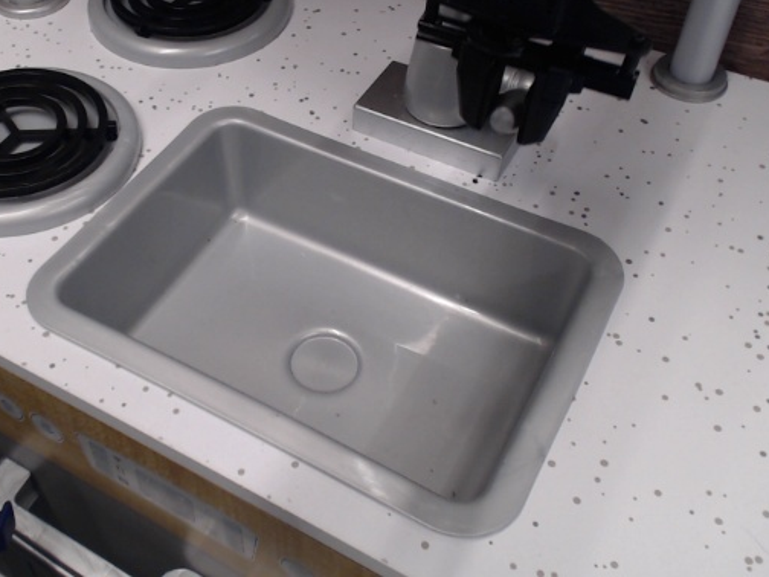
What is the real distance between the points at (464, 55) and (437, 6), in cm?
2.6
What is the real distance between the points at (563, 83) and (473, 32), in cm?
4.7
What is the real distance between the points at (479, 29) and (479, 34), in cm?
0.2
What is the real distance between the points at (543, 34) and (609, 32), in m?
0.03
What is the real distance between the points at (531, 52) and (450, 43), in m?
0.04
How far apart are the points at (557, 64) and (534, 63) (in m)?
0.01
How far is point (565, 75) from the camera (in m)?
0.41
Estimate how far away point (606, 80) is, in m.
0.41
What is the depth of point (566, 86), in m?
0.41
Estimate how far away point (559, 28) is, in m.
0.40
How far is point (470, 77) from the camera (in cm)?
43.0
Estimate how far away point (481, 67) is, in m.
0.42
